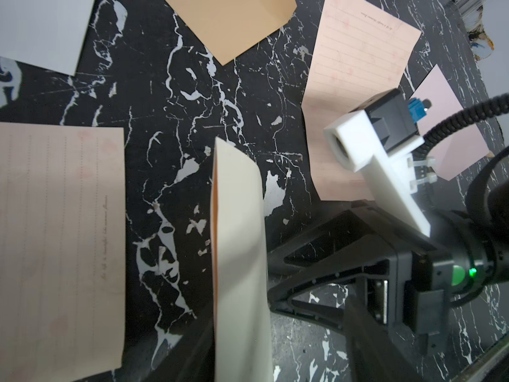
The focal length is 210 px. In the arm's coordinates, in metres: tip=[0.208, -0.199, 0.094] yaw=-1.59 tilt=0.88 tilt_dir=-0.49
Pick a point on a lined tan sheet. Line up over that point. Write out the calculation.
Lined tan sheet: pixel (55, 169)
Spot straight below the gripper: (233, 284)
Offset right in the image ≈ -0.116 m
Offset up in the image ≈ 0.068 m
Image right, in the arm's axes = (cos(yaw), sin(yaw)) = (cos(-1.59), sin(-1.59)) = (-0.019, -1.000)
Image up, in the arm's axes = (-sin(yaw), cos(yaw)) = (1.000, -0.019)
Move = offset right × image right + offset up × image up = -0.116 × (-0.019, -1.000) + 0.068 × (1.000, -0.019) = (0.070, 0.115) m
New position = tip + move = (0.208, -0.199) + (0.070, 0.115) = (0.278, -0.084) m
Distance to move = √(0.070² + 0.115²) = 0.135 m
Lined up to begin with (within 0.02 m)? 0.135 ≥ 0.02, so no
